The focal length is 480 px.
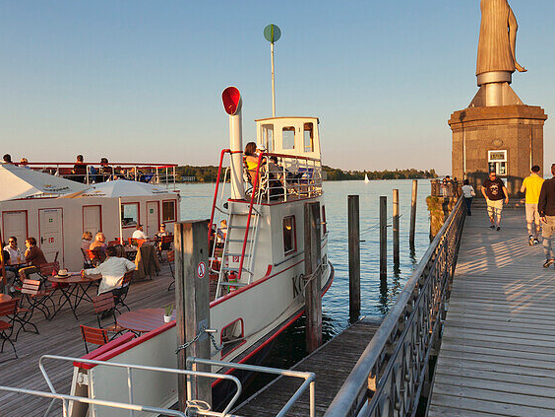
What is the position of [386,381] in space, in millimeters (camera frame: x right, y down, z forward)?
(686, 1086, 3144)

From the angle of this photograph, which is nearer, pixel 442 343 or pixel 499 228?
pixel 442 343

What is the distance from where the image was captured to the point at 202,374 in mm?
4333

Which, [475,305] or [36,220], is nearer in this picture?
[475,305]

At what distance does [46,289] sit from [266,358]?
490 centimetres

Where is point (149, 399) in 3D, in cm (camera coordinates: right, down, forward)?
(-170, 250, 647)

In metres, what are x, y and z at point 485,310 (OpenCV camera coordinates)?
(3.01, 1.46, 7.16)

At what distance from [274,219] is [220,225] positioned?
174cm

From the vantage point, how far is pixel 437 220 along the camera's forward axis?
23739 millimetres

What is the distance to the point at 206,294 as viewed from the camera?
6481 mm

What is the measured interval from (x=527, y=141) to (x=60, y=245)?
2283 cm

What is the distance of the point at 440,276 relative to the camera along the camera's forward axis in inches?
265

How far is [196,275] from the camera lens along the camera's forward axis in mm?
6244

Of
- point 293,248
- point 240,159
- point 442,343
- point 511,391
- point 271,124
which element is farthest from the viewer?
point 271,124

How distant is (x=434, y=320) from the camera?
6.04 m

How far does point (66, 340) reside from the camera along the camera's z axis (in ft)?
27.4

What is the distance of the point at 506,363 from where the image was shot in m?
5.32

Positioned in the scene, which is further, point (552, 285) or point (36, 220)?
point (36, 220)

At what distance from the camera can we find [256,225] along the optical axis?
10576 millimetres

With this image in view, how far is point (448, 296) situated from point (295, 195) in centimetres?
488

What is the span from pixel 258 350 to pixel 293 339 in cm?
462

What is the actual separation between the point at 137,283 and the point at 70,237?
4.28 metres

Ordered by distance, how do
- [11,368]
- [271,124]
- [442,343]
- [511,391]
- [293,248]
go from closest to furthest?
1. [511,391]
2. [442,343]
3. [11,368]
4. [293,248]
5. [271,124]
